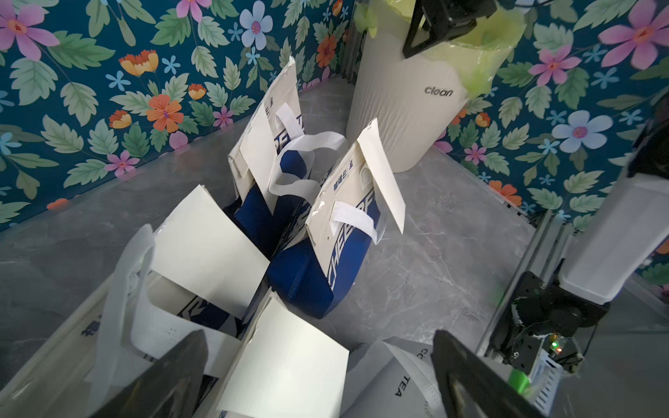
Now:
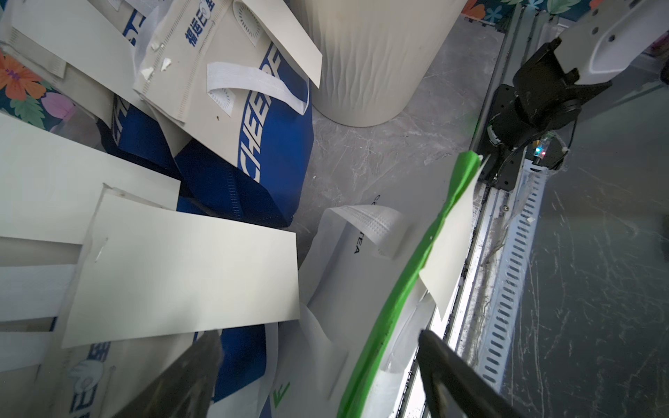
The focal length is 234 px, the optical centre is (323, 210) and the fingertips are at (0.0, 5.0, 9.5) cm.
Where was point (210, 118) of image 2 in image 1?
[324, 239]
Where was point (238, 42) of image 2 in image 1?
[353, 187]
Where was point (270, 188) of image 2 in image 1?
[335, 295]
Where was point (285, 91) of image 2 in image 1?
[371, 227]
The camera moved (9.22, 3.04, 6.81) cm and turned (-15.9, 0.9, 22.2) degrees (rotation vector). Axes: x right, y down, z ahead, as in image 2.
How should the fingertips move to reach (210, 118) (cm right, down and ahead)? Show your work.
Same point in image 1: (324, 239)
Lens distortion: small
Corrected for the turn = (324, 239) rotated by (15.9, -0.9, -22.2) degrees = (319, 173)
Disparity in x = 319 - 210 = 109 px
Pixels from centre = 319 - 323 = -4 px
Depth = (focal length · move right - pixels from centre · move ahead) / disparity = (234 · 9.22 - (-4) · 6.81) / 109 = (2157.48 - (-27.24)) / 109 = 2184.72 / 109 = 20.0 cm
Right of the camera ≈ -9.7 cm
Down from the camera ≈ -7.4 cm
From the fingertips = (right, down, depth) - fingertips = (-9.7, -7.4, 20.0) - (0.0, 5.0, 9.5) = (-9.7, -12.4, 10.5) cm
If I closed now, would that point be between the fingertips? no
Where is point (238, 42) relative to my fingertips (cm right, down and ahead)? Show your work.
Same point in image 1: (353, 187)
Lens distortion: small
Corrected for the turn = (353, 187) rotated by (15.9, -0.9, -22.2) degrees = (327, 110)
Disparity in x = 327 - 238 = 89 px
Pixels from centre = 327 - 323 = 4 px
Depth = (focal length · move right - pixels from centre · move ahead) / disparity = (234 · 9.22 - 4 · 6.81) / 89 = (2157.48 - 27.24) / 89 = 2130.24 / 89 = 23.9 cm
Right of the camera ≈ -8.6 cm
Down from the camera ≈ -16.1 cm
From the fingertips = (right, down, depth) - fingertips = (-8.6, -16.1, 23.9) - (0.0, 5.0, 9.5) = (-8.6, -21.1, 14.4) cm
If I closed now, would that point be between the fingertips? no
